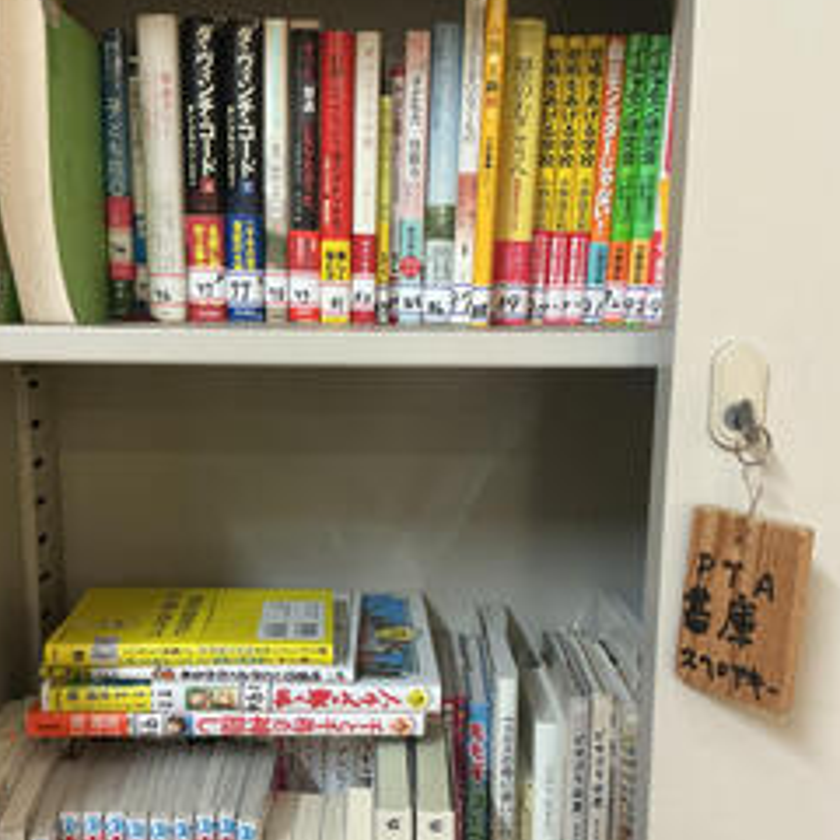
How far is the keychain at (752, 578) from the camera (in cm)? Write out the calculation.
Edges: (748, 398), (713, 699)
Physical size ≈ 15.0 cm
Size in the image = √((748 − 713)² + (699 − 398)²) = 303 px
Focal length ≈ 1080 px
Distance = focal length × physical size ÷ size in the image = 1080 × 15.0 ÷ 303 = 53.5 cm
